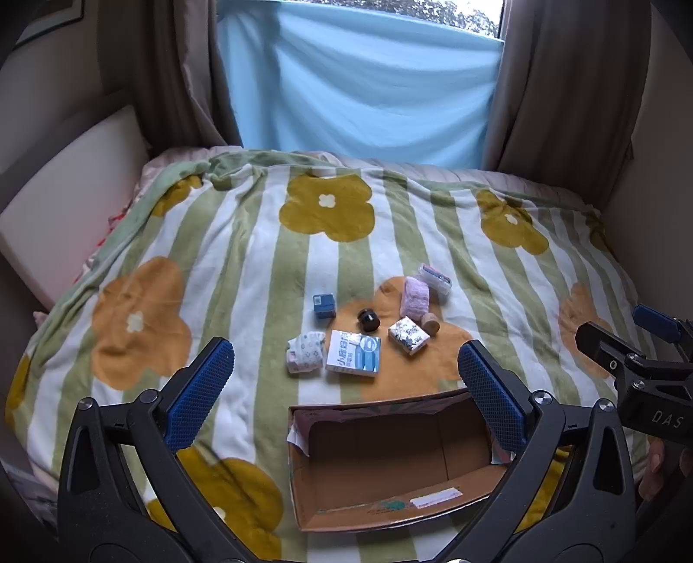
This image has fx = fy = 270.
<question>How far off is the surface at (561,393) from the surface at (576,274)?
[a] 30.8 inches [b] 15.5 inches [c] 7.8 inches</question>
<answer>b</answer>
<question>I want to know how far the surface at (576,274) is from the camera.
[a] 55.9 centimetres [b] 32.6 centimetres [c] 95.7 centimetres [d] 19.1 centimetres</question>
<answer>a</answer>
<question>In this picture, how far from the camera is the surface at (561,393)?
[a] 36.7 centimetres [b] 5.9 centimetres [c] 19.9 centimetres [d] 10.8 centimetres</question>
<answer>a</answer>
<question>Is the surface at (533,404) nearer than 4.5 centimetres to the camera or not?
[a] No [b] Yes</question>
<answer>a</answer>
